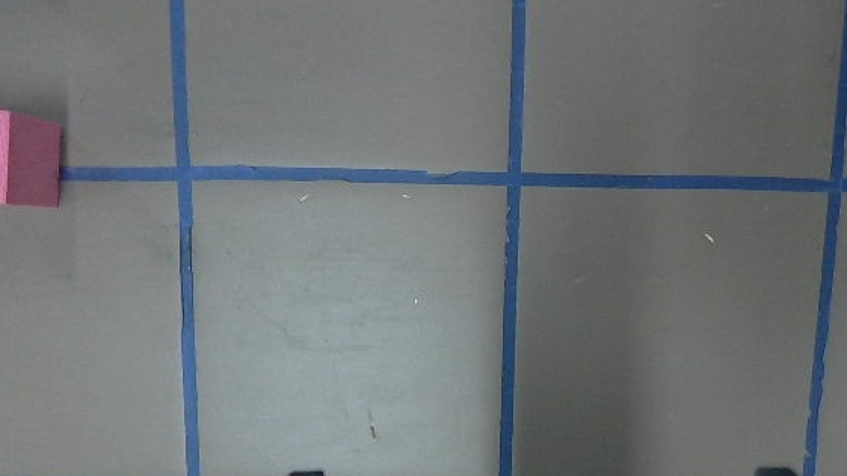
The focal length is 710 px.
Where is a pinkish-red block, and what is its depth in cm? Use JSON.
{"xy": [24, 139], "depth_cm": 46.3}
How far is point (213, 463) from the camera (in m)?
0.541
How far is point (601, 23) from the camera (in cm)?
50.4
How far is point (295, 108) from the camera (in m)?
0.506
